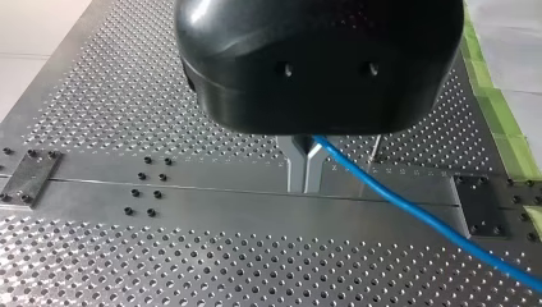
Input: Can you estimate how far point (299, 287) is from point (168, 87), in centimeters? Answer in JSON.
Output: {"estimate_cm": 42.5}
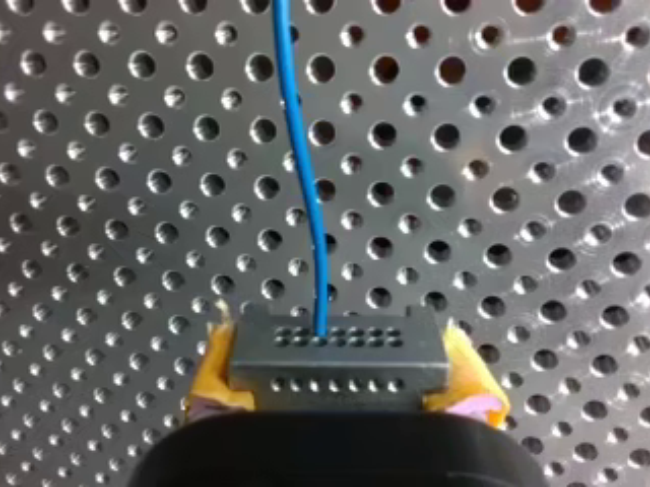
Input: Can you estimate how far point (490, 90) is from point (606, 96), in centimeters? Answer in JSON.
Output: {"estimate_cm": 3.3}
